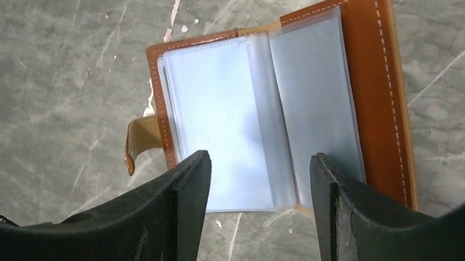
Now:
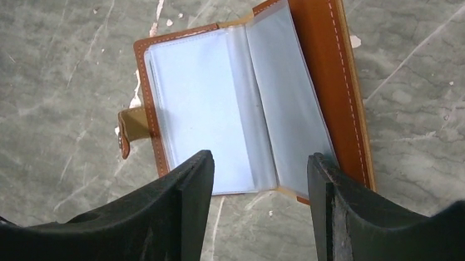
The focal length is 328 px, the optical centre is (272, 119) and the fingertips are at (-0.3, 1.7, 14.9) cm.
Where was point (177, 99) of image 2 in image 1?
[193, 109]
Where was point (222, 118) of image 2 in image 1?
[240, 132]
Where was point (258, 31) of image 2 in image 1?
[287, 41]
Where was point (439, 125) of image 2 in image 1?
out of view
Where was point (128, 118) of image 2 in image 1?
[139, 127]
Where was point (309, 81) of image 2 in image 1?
[349, 98]
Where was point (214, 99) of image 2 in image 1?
[232, 112]
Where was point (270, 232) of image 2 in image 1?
[290, 250]
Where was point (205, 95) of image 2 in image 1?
[222, 107]
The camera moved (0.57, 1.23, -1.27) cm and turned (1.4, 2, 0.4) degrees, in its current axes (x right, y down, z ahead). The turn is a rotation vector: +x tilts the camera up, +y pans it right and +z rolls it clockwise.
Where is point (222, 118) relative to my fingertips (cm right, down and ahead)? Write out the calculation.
Match in image 1: (240, 132)
Lens distortion: small
With the camera's turn undone = (240, 132) rotated by (-1.4, -2, -0.4) degrees = (228, 140)
Shift in y = 140 - 118 = 22 px
Pixels from centre = 140 - 119 = 21 px
Depth = (focal length * move down - pixels from centre * move ahead) / shift = (328 * 1.23 - 21 * (-1.27)) / 22 = (403.44 - (-26.67)) / 22 = 430.11 / 22 = 19.6 cm
Right of the camera = (x - centre x) * depth / focal length = (222 - 272) * 19.6 / 328 = -3.0 cm
Down from the camera = (y - centre y) * depth / focal length = (118 - 119) * 19.6 / 328 = -0.1 cm
From the fingertips = (right, down, depth) - fingertips = (-3.0, -0.1, 19.6) - (-0.3, 1.7, 14.9) = (-2.7, -1.8, 4.7) cm
Is that point where the fingertips would close? no
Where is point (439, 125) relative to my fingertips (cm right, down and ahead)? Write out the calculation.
Match in image 1: out of view, so can't triangulate
Depth ≈ 17.5 cm
Right of the camera = (x - centre x) * depth / focal length = (439 - 272) * 17.5 / 328 = 8.9 cm
Down from the camera = (y - centre y) * depth / focal length = (125 - 119) * 17.5 / 328 = 0.3 cm
From the fingertips = (right, down, depth) - fingertips = (8.9, 0.3, 17.5) - (-0.3, 1.7, 14.9) = (9.2, -1.4, 2.6) cm
Is that point where the fingertips would close? no
